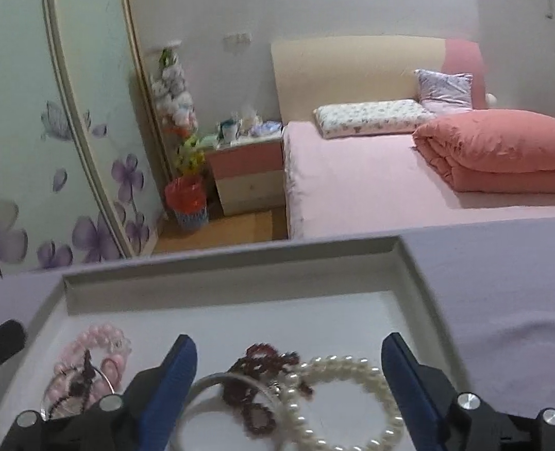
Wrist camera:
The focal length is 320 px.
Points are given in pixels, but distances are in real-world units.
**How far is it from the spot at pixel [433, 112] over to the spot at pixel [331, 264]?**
Straight line: 69.2 inches.

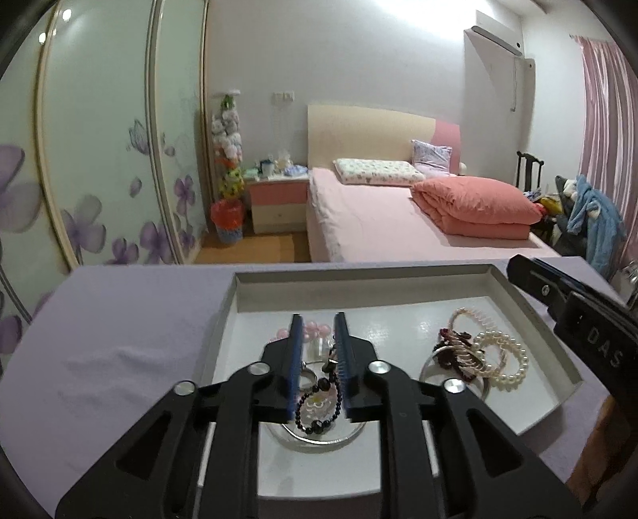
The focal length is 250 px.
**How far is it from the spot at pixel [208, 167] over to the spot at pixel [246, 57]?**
Straight line: 39.4 inches.

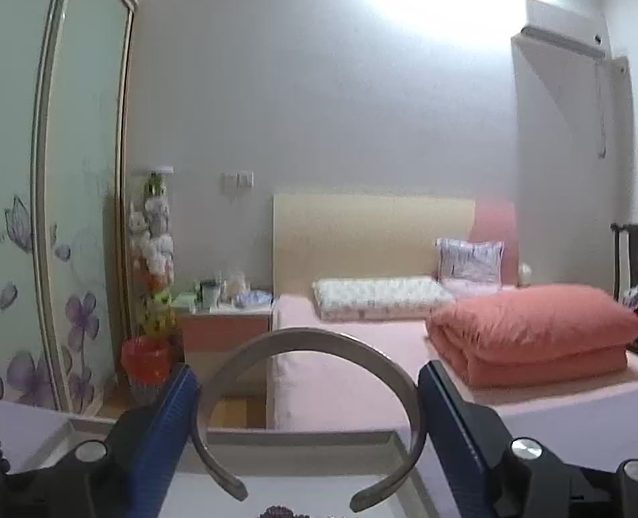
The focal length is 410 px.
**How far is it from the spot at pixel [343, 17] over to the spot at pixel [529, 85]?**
Straight line: 49.8 inches.

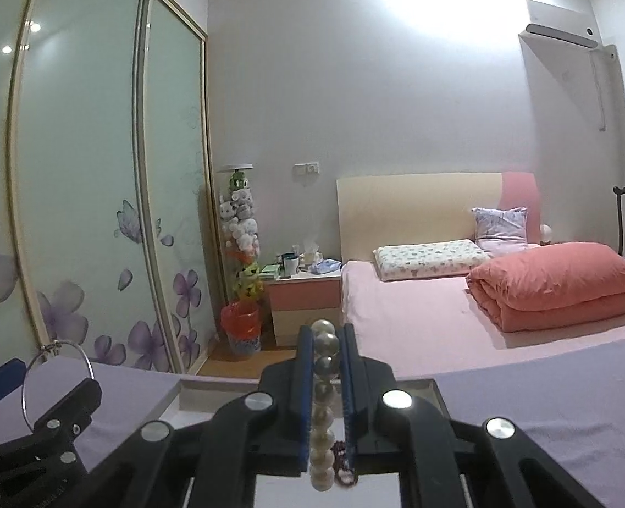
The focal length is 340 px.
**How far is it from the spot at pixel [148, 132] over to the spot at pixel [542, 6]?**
Straight line: 112.6 inches.

